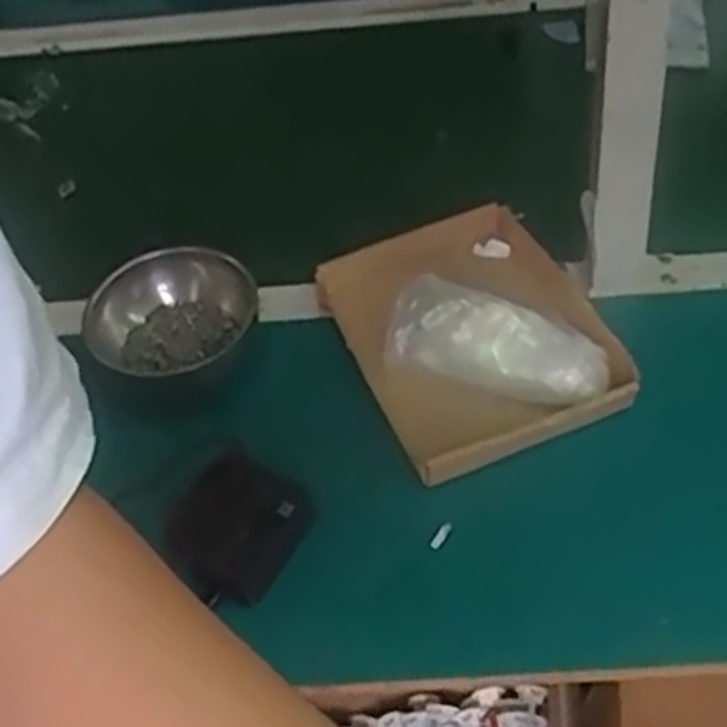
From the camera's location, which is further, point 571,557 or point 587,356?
point 571,557

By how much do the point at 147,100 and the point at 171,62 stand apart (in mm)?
67

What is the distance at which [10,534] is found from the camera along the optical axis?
1.117ft

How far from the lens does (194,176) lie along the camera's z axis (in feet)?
4.17

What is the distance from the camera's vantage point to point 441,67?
4.103ft

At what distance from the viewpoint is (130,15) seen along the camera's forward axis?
4.173 feet

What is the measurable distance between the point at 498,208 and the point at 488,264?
4.7 cm

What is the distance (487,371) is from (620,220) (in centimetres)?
16.1

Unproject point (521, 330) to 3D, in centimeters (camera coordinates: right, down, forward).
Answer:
(11.5, -2.4, 73.6)

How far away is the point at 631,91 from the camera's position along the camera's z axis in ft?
2.18

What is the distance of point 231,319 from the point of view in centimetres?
79.5

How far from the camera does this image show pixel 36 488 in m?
0.35

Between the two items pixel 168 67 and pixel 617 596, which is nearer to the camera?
pixel 617 596

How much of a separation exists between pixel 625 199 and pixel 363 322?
23.6 centimetres

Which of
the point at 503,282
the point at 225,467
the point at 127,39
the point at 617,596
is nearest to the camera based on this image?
the point at 225,467

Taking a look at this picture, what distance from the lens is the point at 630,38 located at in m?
0.64

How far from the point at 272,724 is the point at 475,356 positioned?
47.2cm

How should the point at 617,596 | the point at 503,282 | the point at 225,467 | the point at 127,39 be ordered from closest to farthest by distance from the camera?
the point at 225,467
the point at 617,596
the point at 503,282
the point at 127,39

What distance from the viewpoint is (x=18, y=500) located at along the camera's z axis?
0.34 m

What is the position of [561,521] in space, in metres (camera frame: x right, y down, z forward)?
(0.157, 0.124, 0.799)

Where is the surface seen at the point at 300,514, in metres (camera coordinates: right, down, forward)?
(-0.041, 0.099, 0.670)

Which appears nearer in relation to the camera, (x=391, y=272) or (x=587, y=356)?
(x=587, y=356)

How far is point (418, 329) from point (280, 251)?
0.55 m
